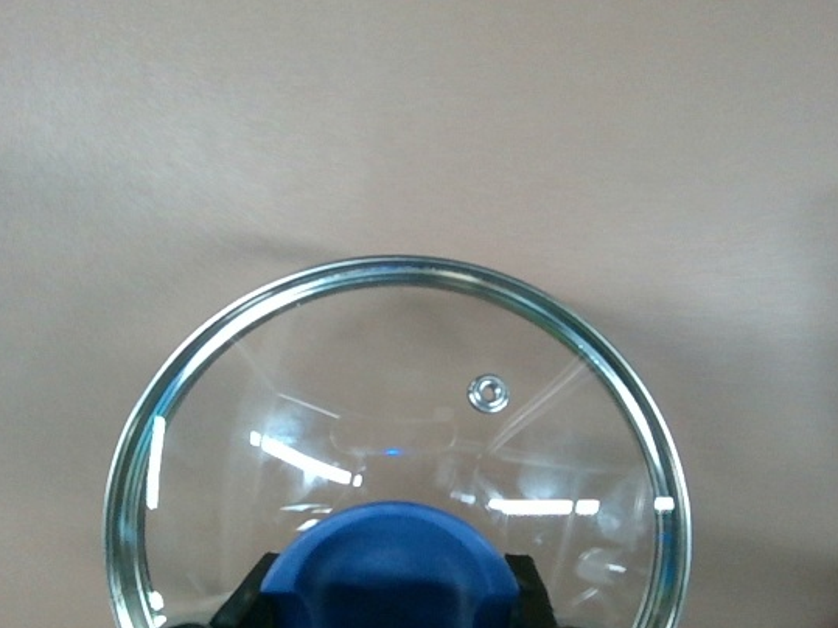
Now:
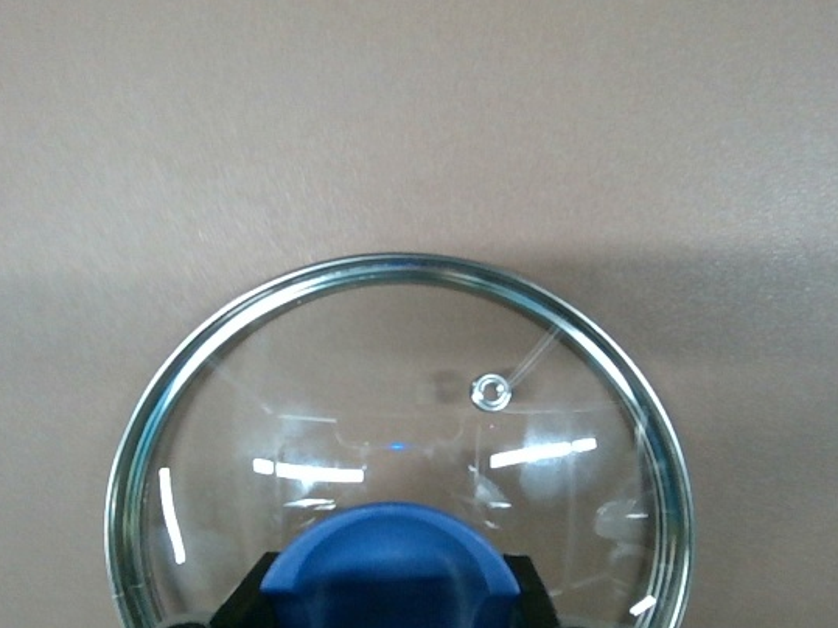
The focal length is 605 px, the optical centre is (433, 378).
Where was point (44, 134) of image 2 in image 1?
[4, 104]
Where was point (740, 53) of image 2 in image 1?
[467, 179]
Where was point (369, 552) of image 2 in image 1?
moved
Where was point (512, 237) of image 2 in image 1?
[302, 255]
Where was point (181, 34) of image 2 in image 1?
[112, 67]
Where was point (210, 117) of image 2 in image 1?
[121, 126]
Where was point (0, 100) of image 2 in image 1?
out of view
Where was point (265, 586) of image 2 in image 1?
on the gripper
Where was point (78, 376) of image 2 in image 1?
out of view
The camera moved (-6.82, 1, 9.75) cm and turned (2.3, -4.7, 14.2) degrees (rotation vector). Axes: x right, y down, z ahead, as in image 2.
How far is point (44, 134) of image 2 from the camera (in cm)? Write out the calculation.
Match in image 1: (4, 104)
Lens distortion: small
With the camera's turn undone = (4, 104) rotated by (-2.3, 4.7, -14.2) degrees = (33, 246)
Shift in y = 246 - 134 = 112 px
Pixels from centre = 246 - 378 = -132 px
Depth = (focal length * move down - pixels from centre * move ahead) / shift = (605 * 1 - (-132) * 9.75) / 112 = (605 - (-1287)) / 112 = 1892 / 112 = 16.9 cm
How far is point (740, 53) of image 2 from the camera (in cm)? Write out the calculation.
Match in image 1: (467, 179)
Lens distortion: small
With the camera's turn undone = (467, 179) rotated by (-2.3, 4.7, -14.2) degrees = (469, 196)
Shift in x = 469 - 740 = -271 px
Pixels from centre = 469 - 433 = 36 px
Depth = (focal length * move right - pixels from centre * move ahead) / shift = (605 * (-6.82) - 36 * 9.75) / (-271) = (-4126.1 - 351) / (-271) = -4477.1 / (-271) = 16.5 cm
